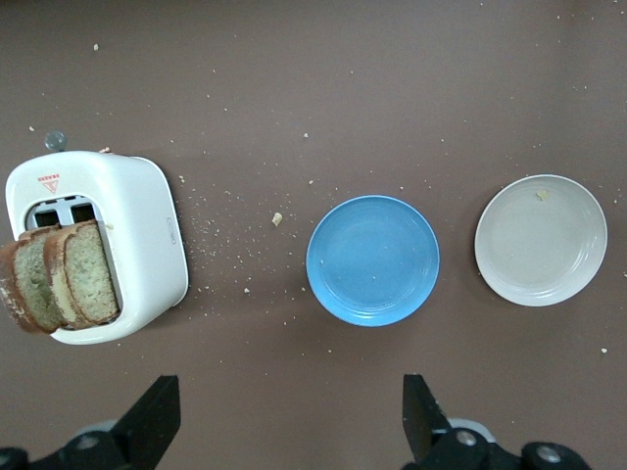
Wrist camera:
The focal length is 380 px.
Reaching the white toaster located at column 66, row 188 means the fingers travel 266 millimetres left, 96 millimetres up and 258 millimetres forward.
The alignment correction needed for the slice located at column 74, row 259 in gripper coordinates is 230 millimetres left and 23 millimetres up.
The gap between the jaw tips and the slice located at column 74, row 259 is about 314 millimetres.
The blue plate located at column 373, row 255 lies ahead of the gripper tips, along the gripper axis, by 417 millimetres.
